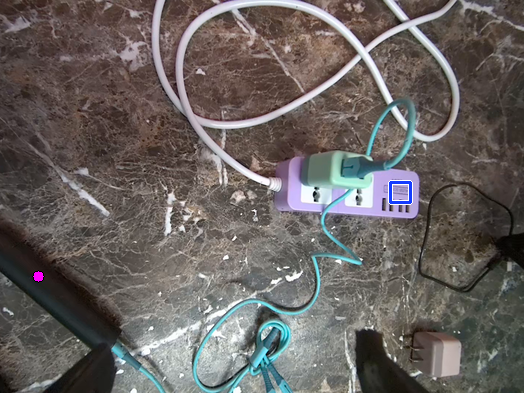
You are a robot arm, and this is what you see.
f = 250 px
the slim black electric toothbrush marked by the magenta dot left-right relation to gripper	Left.
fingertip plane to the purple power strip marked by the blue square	18.9 cm.
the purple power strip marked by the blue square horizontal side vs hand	Right.
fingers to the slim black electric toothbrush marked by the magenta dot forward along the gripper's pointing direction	9.3 cm.
